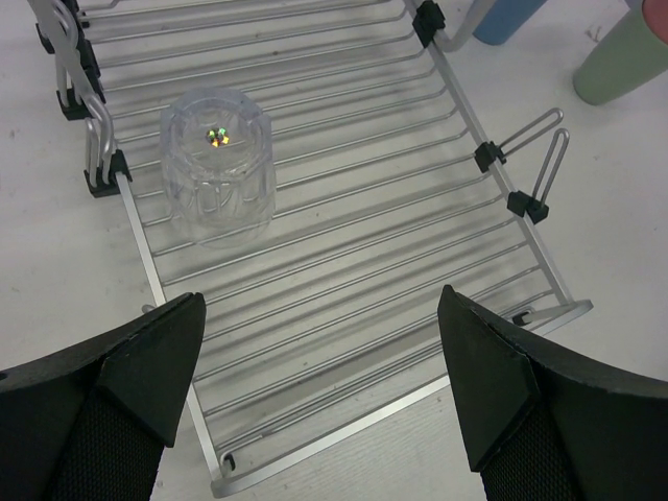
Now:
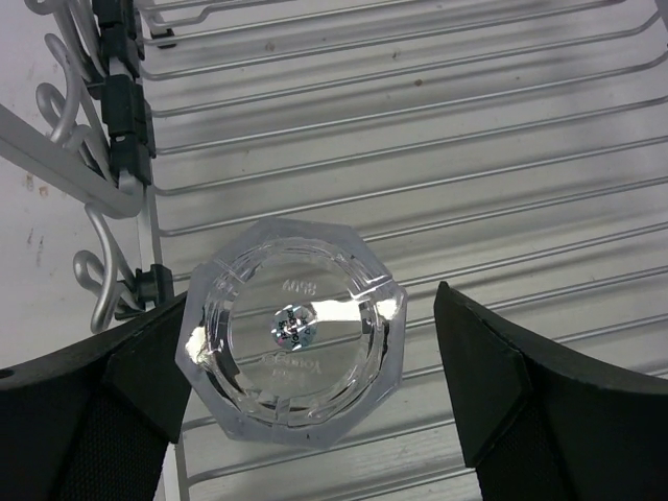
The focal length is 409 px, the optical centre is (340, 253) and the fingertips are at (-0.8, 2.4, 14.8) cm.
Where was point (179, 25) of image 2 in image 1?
[93, 8]
